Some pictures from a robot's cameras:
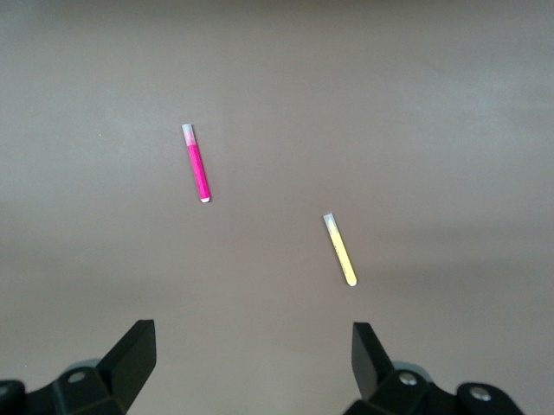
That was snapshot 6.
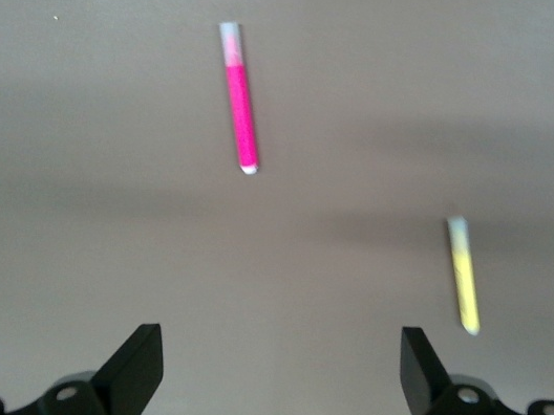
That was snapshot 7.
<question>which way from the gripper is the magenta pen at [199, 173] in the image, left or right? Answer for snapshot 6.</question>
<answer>Left</answer>
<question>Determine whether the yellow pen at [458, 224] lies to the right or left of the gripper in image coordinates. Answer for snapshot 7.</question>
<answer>Right</answer>
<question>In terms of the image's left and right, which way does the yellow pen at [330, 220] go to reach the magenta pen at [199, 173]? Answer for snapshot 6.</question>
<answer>Left</answer>
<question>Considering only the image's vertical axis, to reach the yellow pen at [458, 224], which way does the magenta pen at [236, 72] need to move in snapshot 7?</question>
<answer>Down</answer>
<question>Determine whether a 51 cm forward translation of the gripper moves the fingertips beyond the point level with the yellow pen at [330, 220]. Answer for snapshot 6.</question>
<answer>Yes</answer>
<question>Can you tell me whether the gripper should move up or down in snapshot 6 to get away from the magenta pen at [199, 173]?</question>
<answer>Down</answer>
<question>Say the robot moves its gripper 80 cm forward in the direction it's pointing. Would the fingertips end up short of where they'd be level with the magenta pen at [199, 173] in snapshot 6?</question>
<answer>No</answer>
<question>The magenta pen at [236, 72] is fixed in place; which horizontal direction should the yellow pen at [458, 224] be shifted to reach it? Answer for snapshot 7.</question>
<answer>Left</answer>
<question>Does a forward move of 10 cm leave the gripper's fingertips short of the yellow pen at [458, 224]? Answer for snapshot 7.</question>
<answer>Yes</answer>
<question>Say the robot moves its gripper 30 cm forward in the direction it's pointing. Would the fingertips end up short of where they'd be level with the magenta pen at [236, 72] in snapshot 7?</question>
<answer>No</answer>
